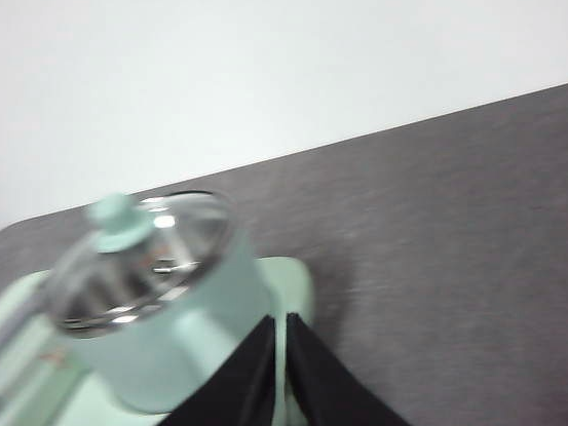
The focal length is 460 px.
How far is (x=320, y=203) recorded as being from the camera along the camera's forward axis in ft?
2.00

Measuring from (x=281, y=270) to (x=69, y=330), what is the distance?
0.18 meters

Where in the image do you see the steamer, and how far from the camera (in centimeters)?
(168, 314), 28.6 centimeters

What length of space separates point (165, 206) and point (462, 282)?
0.854ft

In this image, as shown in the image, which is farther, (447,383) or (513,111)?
(513,111)

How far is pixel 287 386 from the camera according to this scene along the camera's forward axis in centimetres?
31.5

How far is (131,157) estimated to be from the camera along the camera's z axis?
873 mm

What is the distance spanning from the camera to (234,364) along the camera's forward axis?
0.09 meters

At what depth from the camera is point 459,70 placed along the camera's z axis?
668mm

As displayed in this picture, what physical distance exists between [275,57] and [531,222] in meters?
0.45

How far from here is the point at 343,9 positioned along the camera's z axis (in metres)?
0.66

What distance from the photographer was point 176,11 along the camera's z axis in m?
0.71

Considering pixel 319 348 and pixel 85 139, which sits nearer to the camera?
pixel 319 348

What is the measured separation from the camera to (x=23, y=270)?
2.560 ft

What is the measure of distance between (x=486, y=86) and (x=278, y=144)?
0.33 meters

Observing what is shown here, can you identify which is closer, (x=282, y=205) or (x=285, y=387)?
(x=285, y=387)

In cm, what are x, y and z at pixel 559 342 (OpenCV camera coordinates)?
(19.0, 9.0, 32.2)

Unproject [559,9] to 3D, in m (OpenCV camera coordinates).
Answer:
(0.352, -0.261, 0.601)
